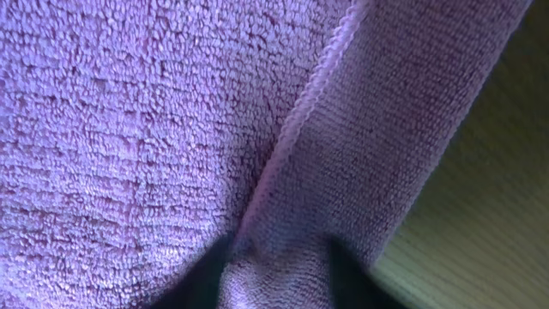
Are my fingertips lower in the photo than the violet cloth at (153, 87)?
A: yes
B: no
A
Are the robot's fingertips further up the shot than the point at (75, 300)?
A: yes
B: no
A
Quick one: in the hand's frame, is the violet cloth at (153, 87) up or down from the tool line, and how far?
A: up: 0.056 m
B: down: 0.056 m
A
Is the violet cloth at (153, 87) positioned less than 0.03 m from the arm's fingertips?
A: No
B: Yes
A
